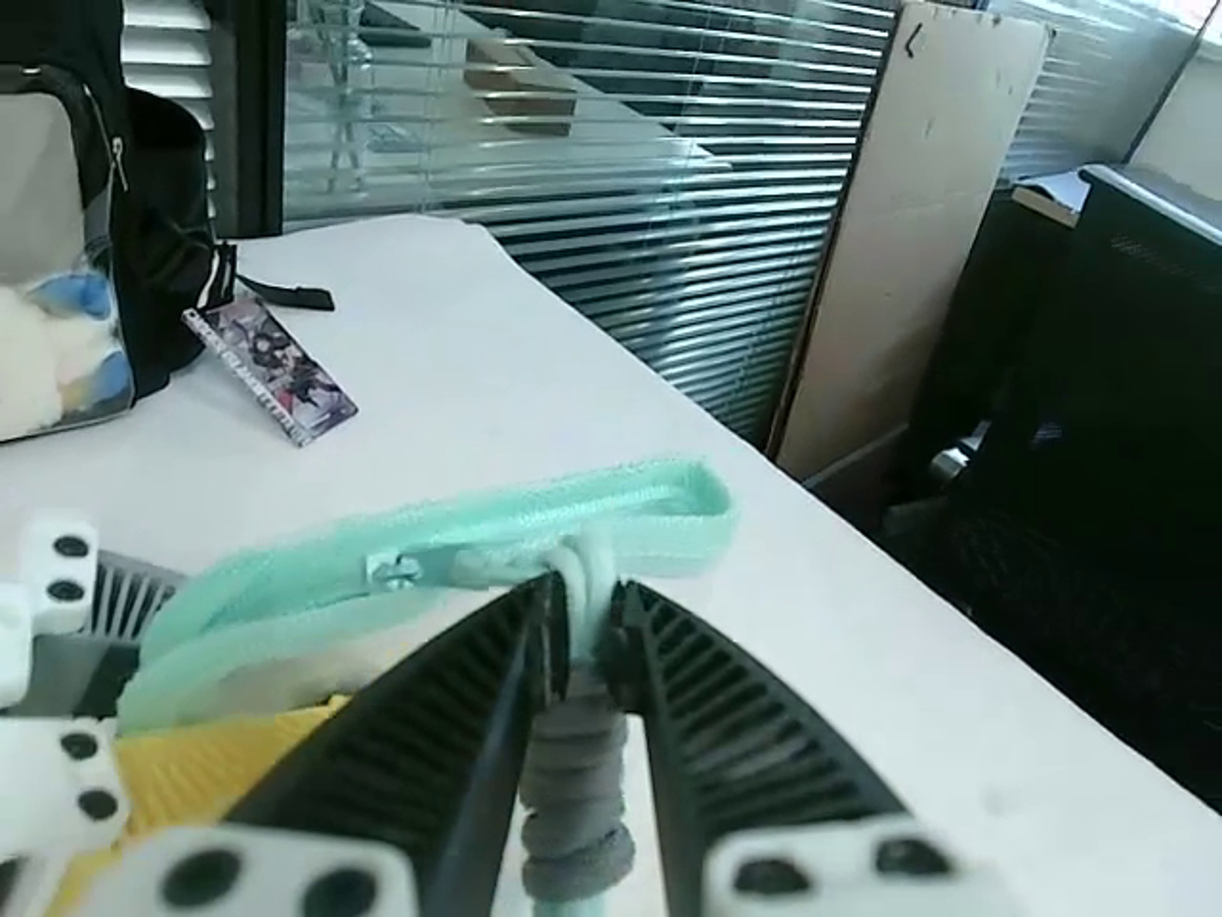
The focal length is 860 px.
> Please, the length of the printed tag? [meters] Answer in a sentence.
The longest side of the printed tag is approximately 0.091 m.
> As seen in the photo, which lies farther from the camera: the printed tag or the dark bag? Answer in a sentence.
As for the printed tag and the dark bag, the farther away is the printed tag.
